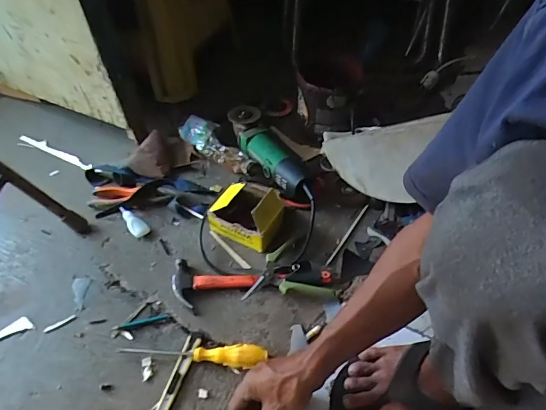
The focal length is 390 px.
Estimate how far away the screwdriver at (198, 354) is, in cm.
58.3
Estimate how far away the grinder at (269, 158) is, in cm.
83.5
